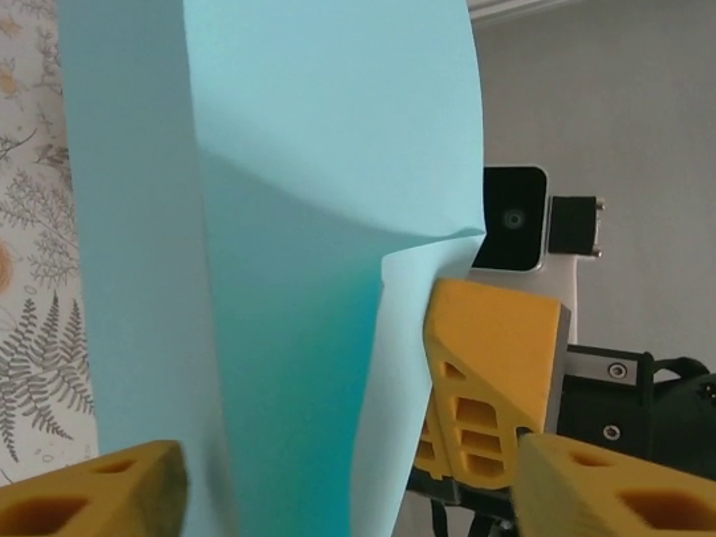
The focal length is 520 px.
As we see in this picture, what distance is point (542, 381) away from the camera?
0.121 metres

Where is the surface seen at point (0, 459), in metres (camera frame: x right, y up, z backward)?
(-0.208, -0.111, -0.294)

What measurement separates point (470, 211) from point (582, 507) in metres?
0.093

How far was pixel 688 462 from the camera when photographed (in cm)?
20.9

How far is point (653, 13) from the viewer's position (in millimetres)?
722

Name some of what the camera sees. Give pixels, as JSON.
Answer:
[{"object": "paper", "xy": [293, 215]}]

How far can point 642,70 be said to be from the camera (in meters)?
0.719

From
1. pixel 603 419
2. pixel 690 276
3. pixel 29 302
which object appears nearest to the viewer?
pixel 603 419

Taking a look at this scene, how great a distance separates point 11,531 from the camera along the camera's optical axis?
68mm

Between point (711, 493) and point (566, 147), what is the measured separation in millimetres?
741

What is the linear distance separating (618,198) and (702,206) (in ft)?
0.319

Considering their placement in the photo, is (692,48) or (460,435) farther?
(692,48)

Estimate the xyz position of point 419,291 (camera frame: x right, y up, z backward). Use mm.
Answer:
(14, -5, -121)

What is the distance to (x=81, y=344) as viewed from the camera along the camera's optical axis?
37.0 cm

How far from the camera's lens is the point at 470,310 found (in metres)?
0.121

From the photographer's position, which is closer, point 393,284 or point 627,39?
point 393,284

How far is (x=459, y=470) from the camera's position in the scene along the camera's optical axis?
0.466 ft

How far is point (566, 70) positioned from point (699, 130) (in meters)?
0.189
